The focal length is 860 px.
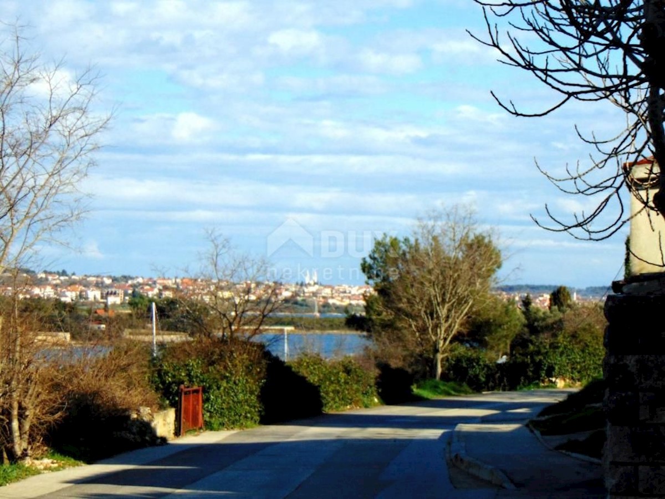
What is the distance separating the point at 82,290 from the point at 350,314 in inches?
1156

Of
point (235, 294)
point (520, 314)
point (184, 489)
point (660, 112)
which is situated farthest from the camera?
point (520, 314)

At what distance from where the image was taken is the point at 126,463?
58.5 feet

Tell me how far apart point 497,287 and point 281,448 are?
115 feet

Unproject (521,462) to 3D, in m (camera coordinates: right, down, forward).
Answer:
(3.40, 3.81, 15.52)

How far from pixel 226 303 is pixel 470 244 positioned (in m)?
24.6

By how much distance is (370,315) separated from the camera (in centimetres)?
5512

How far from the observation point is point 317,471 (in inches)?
655

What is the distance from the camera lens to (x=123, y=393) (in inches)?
795

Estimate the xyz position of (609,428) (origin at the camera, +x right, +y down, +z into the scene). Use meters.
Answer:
(2.55, 1.64, 7.95)

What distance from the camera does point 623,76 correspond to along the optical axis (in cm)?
723

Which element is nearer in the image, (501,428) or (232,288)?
(501,428)

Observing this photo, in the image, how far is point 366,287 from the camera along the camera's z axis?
5966 cm

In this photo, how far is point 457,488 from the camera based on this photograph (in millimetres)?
13930

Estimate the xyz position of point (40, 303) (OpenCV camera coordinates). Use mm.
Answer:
(-5899, 1090, 17453)

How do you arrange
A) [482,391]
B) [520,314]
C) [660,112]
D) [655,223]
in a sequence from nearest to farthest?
[660,112], [655,223], [482,391], [520,314]

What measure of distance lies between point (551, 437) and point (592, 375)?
29.6 metres

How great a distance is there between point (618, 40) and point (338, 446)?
52.1ft

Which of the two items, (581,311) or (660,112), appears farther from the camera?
(581,311)

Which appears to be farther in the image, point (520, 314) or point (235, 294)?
point (520, 314)

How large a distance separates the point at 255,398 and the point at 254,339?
2736 mm

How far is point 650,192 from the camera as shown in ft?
56.3

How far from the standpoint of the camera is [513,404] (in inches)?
1443
